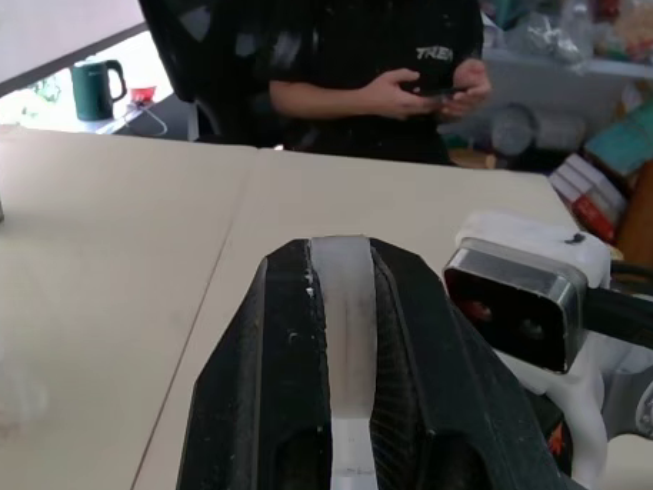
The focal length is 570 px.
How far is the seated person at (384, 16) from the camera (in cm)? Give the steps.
Physical span ≈ 37.8 cm
Edge pixels: (277, 15), (481, 18)
Span in pixels = √((481 - 277)² + (18 - 15)²) = 204 px
Distance = focal length × physical span / span in pixels = 570 × 37.8 / 204 = 105.6 cm
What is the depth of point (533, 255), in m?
0.17
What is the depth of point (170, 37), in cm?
106.2
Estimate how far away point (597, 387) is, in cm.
20.2
